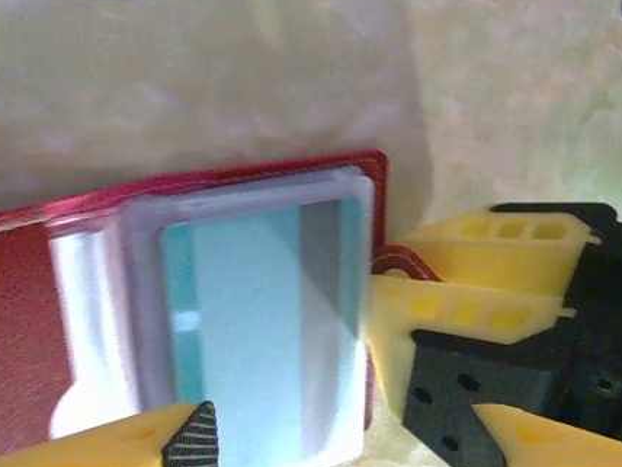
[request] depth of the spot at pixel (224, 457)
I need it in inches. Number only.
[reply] 6.3
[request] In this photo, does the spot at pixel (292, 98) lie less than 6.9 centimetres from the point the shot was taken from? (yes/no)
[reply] No.
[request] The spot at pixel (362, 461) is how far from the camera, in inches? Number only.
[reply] 8.7
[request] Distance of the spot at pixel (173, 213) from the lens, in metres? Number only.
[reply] 0.133
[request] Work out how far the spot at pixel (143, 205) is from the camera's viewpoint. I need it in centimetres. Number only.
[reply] 13.1
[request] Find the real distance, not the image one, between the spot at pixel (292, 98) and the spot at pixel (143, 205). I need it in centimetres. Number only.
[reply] 5.2
